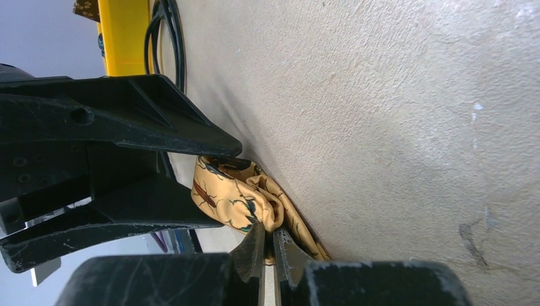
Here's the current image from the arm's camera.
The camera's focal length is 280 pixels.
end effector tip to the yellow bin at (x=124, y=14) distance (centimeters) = 39
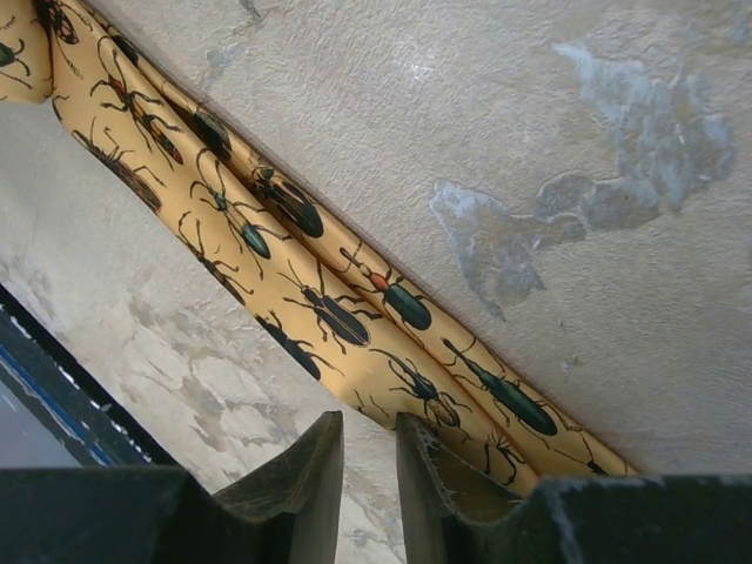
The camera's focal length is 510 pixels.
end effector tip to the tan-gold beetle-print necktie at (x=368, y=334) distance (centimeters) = 3
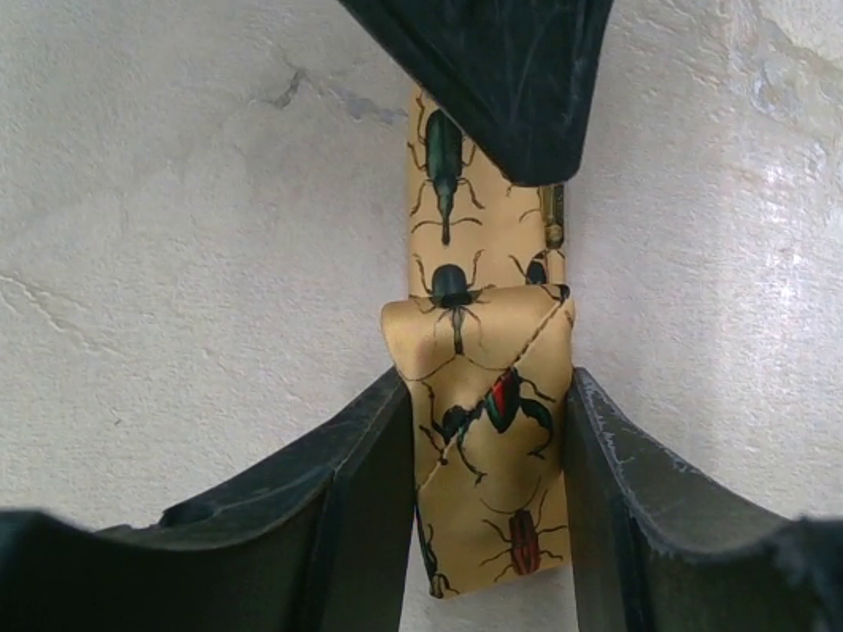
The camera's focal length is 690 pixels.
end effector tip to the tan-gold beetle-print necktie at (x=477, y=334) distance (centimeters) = 3
